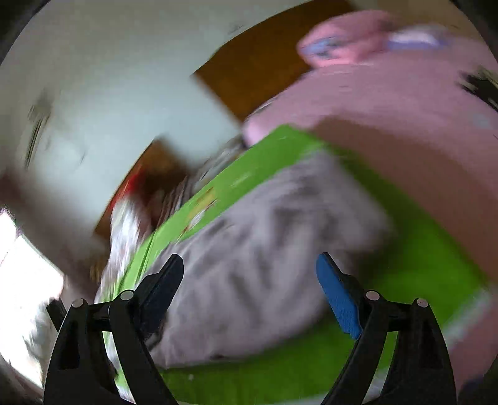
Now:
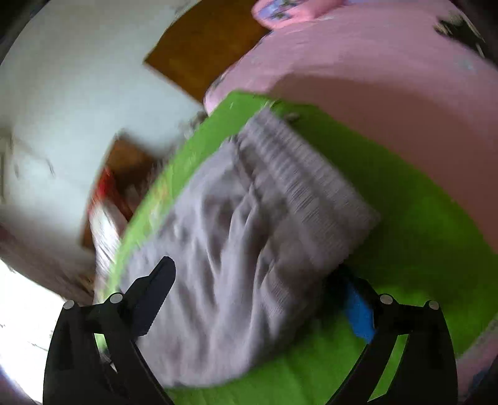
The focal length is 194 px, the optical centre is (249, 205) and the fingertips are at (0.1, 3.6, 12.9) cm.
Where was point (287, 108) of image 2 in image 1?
[337, 150]
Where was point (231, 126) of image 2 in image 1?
[284, 155]
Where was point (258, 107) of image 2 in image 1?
[307, 143]
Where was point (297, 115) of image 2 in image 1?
[346, 157]
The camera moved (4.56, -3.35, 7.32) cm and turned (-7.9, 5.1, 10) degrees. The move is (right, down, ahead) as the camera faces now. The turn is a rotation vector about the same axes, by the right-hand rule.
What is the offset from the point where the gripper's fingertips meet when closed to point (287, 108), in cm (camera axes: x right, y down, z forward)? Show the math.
Match in image 1: (337, 150)
Lens distortion: too large to triangulate
Estimated depth ≈ 22.0 cm
Right of the camera ≈ 4.9 cm
Down from the camera ≈ -12.4 cm
Offset = (right, down, depth) − fingertips = (4.9, -12.4, 22.0) − (0.1, 3.6, 12.9) = (4.8, -16.0, 9.1) cm
Is that point where the fingertips would close? no
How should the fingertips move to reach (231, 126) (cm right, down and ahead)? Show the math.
Match in image 1: (284, 155)
Lens distortion: too large to triangulate
Estimated depth ≈ 31.4 cm
Right of the camera ≈ -3.2 cm
Down from the camera ≈ -13.7 cm
Offset = (right, down, depth) − fingertips = (-3.2, -13.7, 31.4) − (0.1, 3.6, 12.9) = (-3.3, -17.3, 18.5) cm
Is that point where the fingertips would close? no
